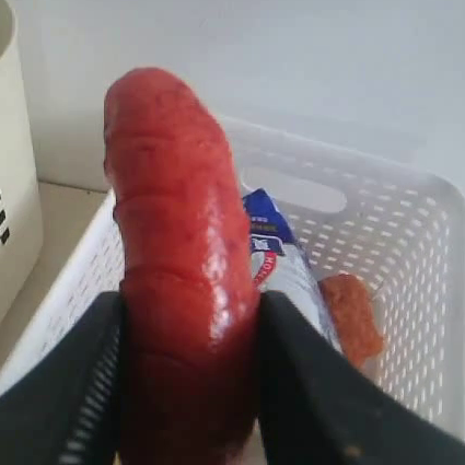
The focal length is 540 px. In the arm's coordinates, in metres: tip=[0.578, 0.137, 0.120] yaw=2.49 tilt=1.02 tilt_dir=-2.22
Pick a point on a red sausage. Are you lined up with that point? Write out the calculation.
Red sausage: pixel (170, 192)
Going straight down, the gripper lands at: (195, 332)
Error right in the picture ≈ -0.005 m
Error up in the picture ≈ 0.013 m
Picture right, in the arm's axes = (cos(yaw), sin(yaw)) = (cos(2.49), sin(2.49)) = (-0.795, 0.606)
Picture up, in the arm's axes = (-sin(yaw), cos(yaw)) = (-0.606, -0.795)
Move = error right × picture right + error up × picture up = -0.005 × (-0.795, 0.606) + 0.013 × (-0.606, -0.795) = (-0.004, -0.013) m
New position = tip + move = (0.578, 0.137) + (-0.004, -0.013) = (0.574, 0.124) m
Distance to move = √((-0.004)² + (-0.013)²) = 0.014 m
Lined up (within 0.02 m)? 0.014 < 0.02, so yes
